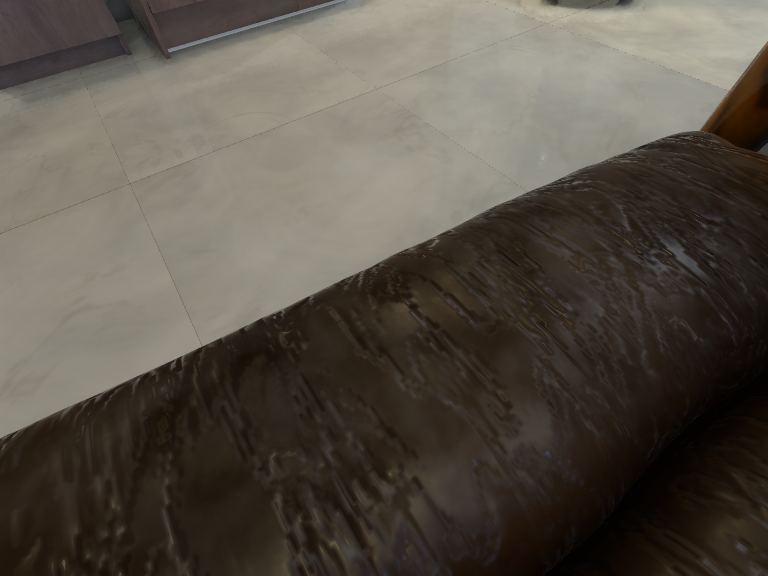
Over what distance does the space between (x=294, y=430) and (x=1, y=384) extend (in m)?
0.854

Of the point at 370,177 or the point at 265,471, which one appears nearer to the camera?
the point at 265,471

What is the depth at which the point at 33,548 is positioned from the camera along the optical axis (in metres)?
0.180

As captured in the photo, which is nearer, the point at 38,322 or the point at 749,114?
the point at 749,114

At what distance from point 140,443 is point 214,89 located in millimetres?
1506

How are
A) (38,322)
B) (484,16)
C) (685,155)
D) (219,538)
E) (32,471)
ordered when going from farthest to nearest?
(484,16)
(38,322)
(685,155)
(32,471)
(219,538)

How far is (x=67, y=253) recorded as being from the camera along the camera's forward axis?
94.7 cm

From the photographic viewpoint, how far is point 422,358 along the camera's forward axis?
0.230 metres

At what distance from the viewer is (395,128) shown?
1195mm

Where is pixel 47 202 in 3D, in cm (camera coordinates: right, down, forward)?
(-89.4, -22.7, 107.1)

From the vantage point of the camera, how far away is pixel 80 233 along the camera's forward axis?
0.988m

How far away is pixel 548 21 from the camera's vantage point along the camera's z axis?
1608 mm

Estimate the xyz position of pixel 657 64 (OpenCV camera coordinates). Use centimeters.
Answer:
(91.1, -74.4, 134.2)

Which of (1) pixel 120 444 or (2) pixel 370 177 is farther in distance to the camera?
(2) pixel 370 177

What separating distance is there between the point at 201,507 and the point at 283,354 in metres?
0.085

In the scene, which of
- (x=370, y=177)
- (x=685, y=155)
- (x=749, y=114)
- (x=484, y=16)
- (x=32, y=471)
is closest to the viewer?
(x=32, y=471)

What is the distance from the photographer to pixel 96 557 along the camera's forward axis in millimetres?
177

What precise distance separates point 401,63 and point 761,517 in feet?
5.147

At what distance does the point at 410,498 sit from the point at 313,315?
0.122 m

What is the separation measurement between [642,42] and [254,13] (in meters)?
1.531

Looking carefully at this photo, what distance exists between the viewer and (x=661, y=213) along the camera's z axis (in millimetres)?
287

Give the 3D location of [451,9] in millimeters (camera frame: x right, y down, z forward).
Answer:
(292, -1205, 1744)

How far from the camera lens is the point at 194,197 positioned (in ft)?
3.440
